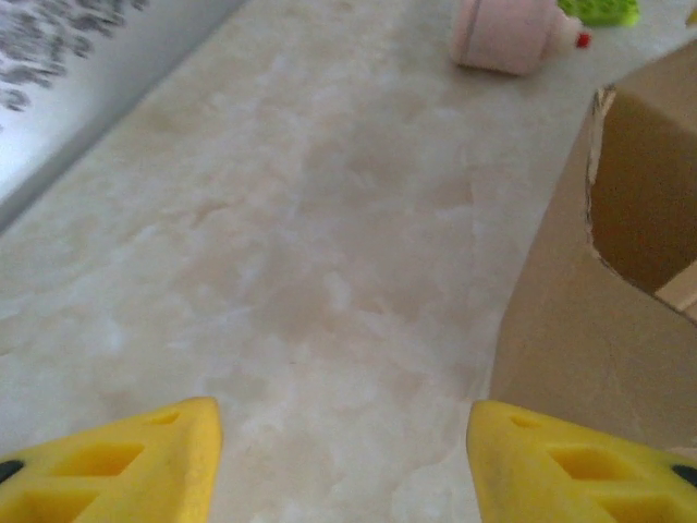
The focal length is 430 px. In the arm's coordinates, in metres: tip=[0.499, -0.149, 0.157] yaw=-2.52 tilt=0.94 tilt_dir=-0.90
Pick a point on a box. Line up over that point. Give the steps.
Box: pixel (596, 353)
Spot straight below the gripper: (359, 459)
Offset right in the image ≈ 0.069 m
Offset up in the image ≈ 0.021 m
Image right, in the arm's axes = (cos(yaw), sin(yaw)) = (cos(-2.52), sin(-2.52)) = (-0.813, -0.582)
Image up, in the arm's axes = (-sin(yaw), cos(yaw)) = (0.582, -0.813)
Move = offset right × image right + offset up × image up = 0.069 × (-0.813, -0.582) + 0.021 × (0.582, -0.813) = (-0.044, -0.057) m
Goal = tip + move = (0.499, -0.149) + (-0.044, -0.057) = (0.455, -0.206) m
Distance to move = √((-0.044)² + (-0.057)²) = 0.072 m
Lined up before the move (within 0.02 m)? 0.072 ≥ 0.02, so no
